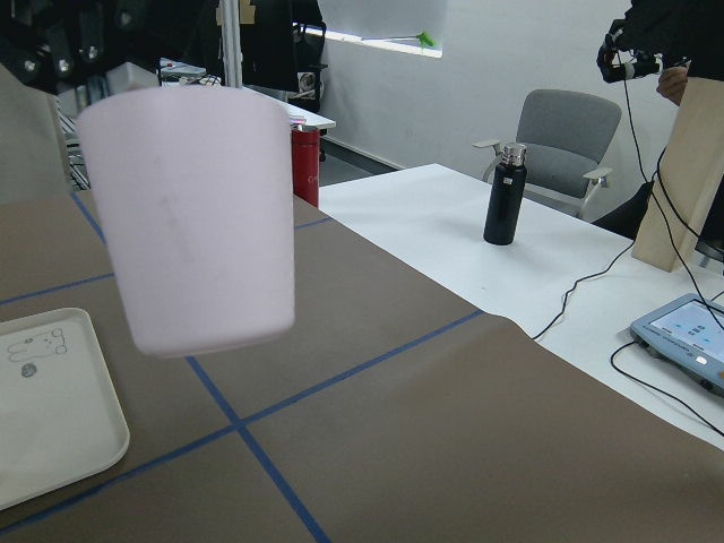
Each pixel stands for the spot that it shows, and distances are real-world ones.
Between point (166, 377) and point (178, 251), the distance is 17.5 inches.
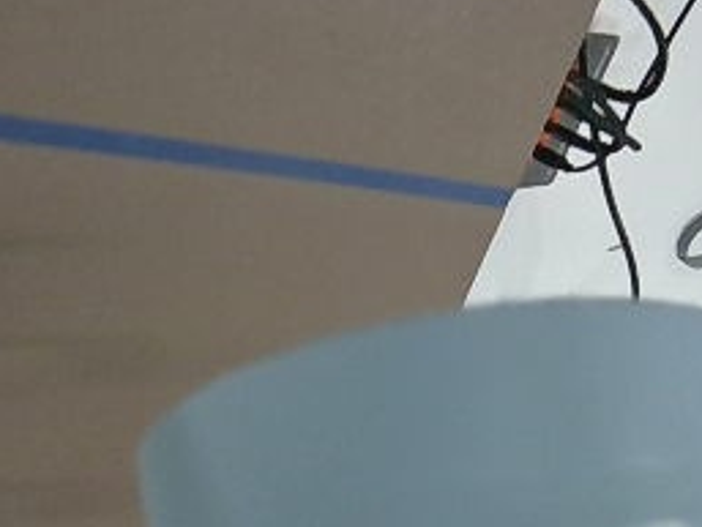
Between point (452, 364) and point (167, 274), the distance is 16.0 inches.
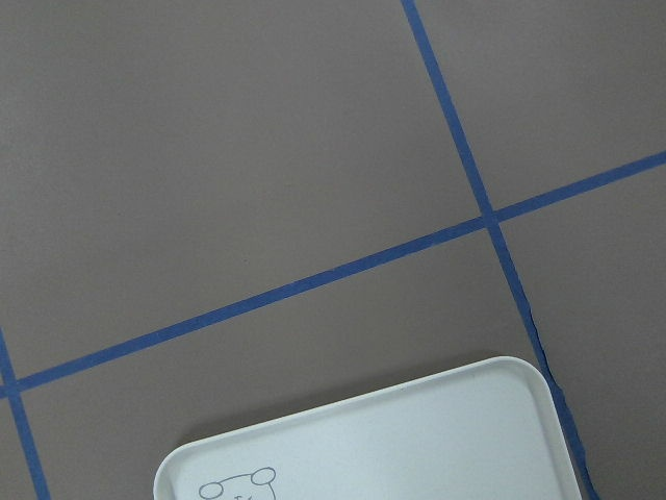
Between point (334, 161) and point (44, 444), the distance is 12.5 inches.
